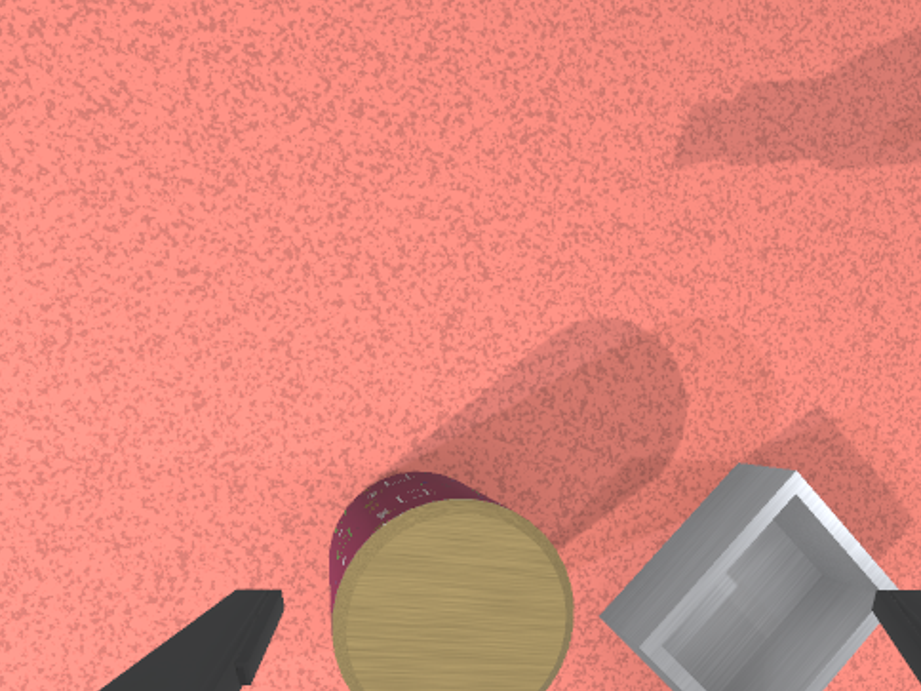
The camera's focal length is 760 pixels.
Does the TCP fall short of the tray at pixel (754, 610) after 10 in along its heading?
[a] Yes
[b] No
b

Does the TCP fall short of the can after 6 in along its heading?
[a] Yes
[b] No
b

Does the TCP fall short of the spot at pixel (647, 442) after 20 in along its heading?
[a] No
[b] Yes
a

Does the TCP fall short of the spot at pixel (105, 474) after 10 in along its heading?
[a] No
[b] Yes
a

